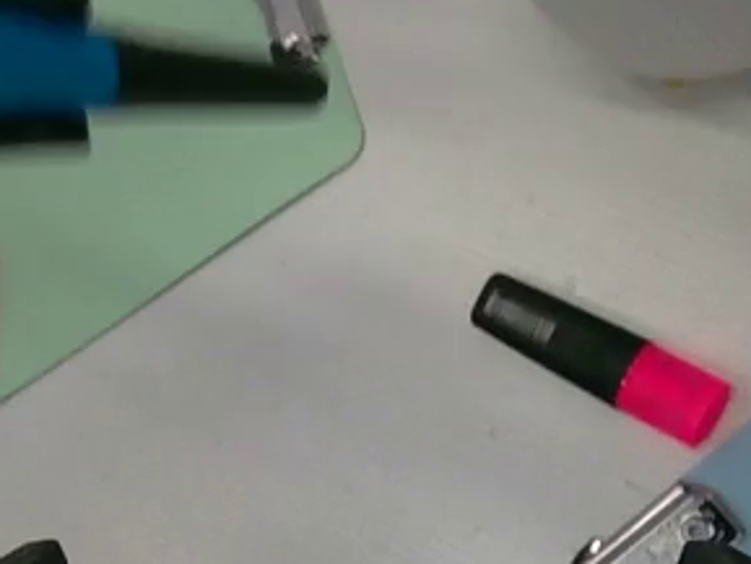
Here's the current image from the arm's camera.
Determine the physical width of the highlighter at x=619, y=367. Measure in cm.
Maybe 2.5 centimetres.
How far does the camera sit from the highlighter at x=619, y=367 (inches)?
I'd estimate 14.2 inches.
